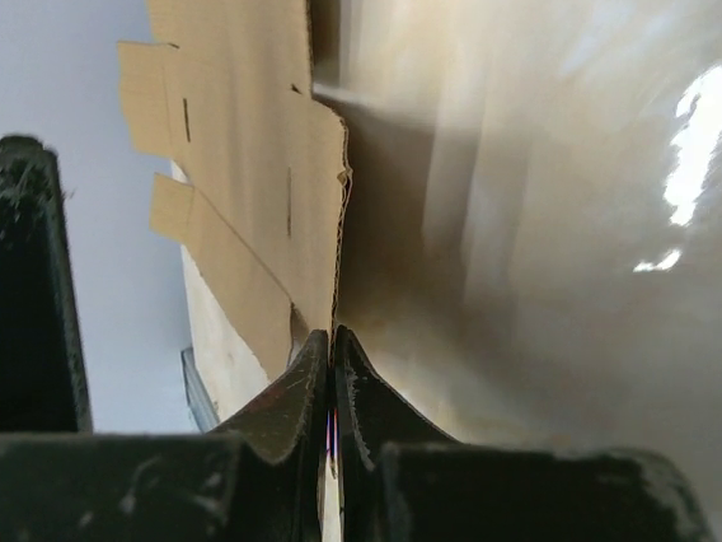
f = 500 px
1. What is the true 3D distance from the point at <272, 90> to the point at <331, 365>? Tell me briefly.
approx 0.124 metres
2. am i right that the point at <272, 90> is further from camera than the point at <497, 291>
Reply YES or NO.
YES
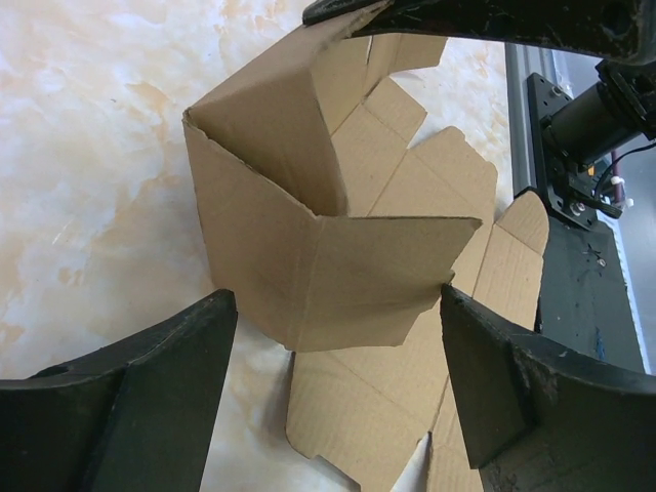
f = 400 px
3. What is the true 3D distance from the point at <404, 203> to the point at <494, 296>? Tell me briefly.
approx 0.092 metres
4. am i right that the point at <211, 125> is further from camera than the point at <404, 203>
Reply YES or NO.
NO
